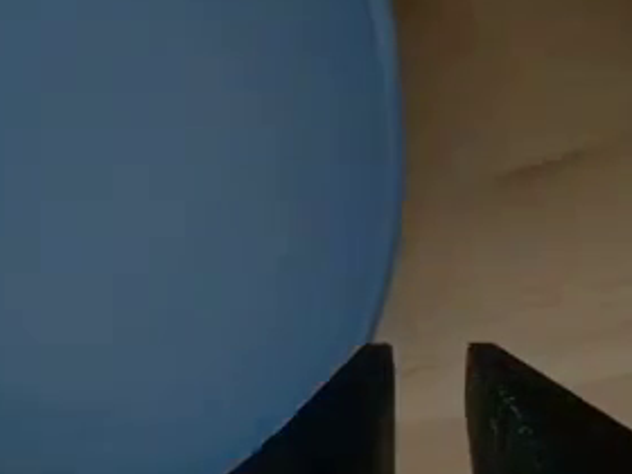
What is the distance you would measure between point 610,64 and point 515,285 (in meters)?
0.048

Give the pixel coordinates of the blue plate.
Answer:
(5, 134)

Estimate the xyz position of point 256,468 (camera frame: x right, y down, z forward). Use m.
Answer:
(-0.005, 0.021, 0.067)

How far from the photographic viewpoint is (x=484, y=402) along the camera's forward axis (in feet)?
0.290

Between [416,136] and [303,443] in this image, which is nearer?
[303,443]

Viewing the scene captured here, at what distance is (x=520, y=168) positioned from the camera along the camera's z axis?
0.441 feet

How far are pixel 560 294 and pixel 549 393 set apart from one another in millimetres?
66

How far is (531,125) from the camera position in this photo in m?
0.130

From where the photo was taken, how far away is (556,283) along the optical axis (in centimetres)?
14.4

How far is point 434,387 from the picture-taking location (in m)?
0.162

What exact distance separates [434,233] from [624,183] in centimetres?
3.7

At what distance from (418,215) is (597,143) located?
36 mm

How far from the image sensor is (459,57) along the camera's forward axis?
12.9 cm

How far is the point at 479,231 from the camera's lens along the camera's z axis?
0.467 feet

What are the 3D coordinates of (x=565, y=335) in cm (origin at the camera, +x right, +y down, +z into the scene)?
(5.2, 2.1, 14.9)

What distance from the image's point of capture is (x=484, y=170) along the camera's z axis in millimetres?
136
